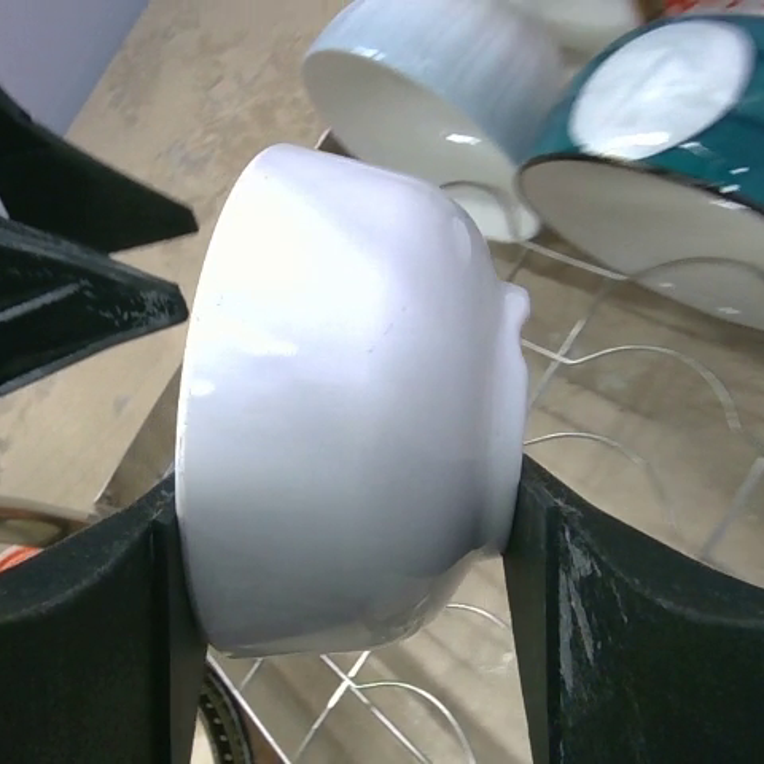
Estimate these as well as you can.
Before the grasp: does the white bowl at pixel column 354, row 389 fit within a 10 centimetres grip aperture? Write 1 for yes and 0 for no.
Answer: 1
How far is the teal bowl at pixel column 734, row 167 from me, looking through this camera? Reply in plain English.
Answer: The depth of the teal bowl at pixel column 734, row 167 is 15.3 centimetres.
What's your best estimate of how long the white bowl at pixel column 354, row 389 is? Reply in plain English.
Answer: The longest visible dimension of the white bowl at pixel column 354, row 389 is 8.5 centimetres.
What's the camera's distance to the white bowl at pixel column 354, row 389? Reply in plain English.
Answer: The camera is separated from the white bowl at pixel column 354, row 389 by 10.2 centimetres.
